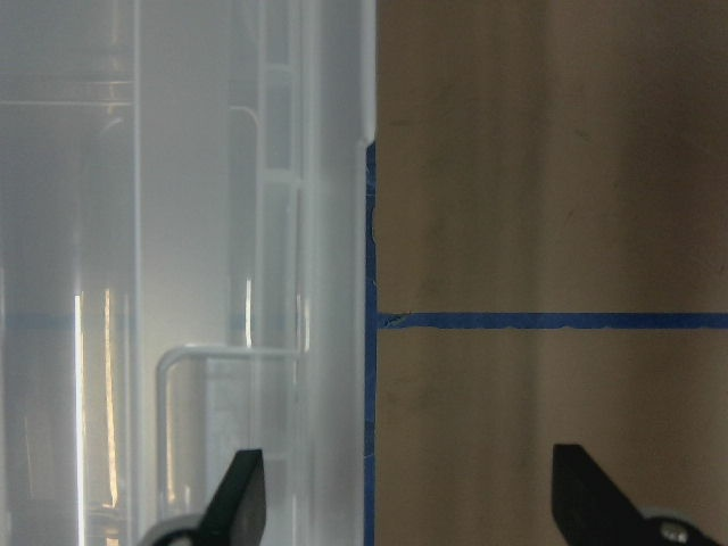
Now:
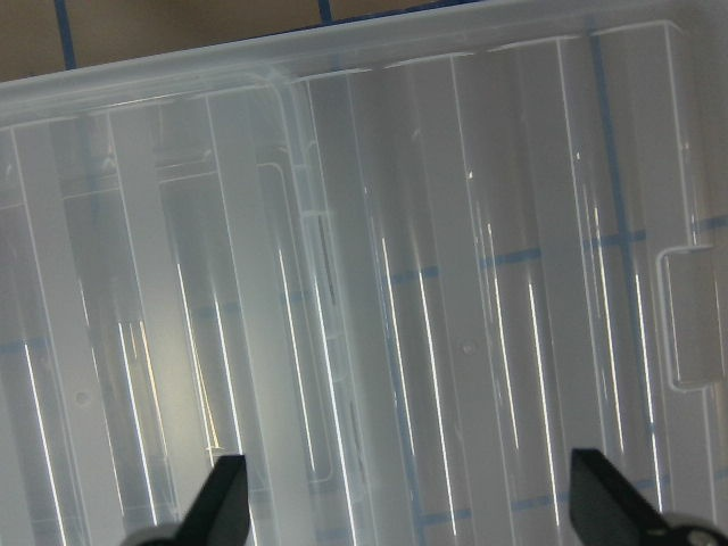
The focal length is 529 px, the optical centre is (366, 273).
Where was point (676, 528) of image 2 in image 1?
on the gripper
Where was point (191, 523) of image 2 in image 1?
on the gripper
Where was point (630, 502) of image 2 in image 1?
on the gripper
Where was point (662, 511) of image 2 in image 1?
on the gripper
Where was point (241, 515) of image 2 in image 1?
on the gripper
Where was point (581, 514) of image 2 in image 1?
on the gripper
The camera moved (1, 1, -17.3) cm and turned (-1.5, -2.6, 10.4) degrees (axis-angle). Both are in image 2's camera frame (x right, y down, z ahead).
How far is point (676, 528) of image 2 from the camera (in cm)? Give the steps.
Match in image 1: it moves with the camera, so can't triangulate
Depth by eye ≈ 10.8 cm
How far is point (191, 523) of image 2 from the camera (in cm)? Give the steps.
Match in image 1: it moves with the camera, so can't triangulate
Depth by eye ≈ 11.2 cm
